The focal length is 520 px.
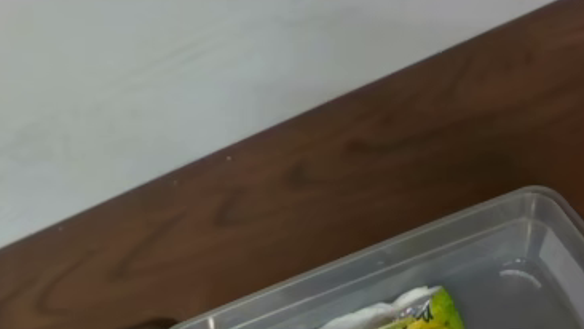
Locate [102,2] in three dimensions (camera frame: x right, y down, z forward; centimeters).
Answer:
(-17.0, -14.5, 45.2)

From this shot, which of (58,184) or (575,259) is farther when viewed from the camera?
(58,184)

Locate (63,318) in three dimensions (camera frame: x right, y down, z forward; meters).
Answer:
(-0.264, 0.177, 0.564)

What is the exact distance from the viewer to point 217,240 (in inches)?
22.33

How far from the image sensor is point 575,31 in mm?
588

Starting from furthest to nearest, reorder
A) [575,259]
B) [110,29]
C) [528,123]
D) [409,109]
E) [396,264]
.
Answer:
[409,109] > [528,123] > [110,29] > [396,264] > [575,259]

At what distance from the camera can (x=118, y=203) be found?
2.091ft

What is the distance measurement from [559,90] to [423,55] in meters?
0.14

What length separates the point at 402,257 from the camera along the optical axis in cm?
43.9

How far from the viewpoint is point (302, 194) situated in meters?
0.57

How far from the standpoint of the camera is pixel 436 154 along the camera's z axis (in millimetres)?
551

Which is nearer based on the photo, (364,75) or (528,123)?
(528,123)

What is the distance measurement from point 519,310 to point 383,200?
0.16 m

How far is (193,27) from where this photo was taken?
0.50 m

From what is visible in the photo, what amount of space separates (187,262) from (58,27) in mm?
274

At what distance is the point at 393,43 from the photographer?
0.59 meters

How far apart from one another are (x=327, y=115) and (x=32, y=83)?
0.33 m

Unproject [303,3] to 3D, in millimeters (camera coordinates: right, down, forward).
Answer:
(10, -157, 519)

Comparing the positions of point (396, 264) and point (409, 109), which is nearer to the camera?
point (396, 264)

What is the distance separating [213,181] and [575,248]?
37.5 cm

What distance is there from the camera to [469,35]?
61.9 cm

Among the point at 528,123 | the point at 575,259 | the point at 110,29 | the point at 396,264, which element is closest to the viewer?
the point at 575,259

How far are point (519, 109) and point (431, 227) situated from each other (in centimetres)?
21.9
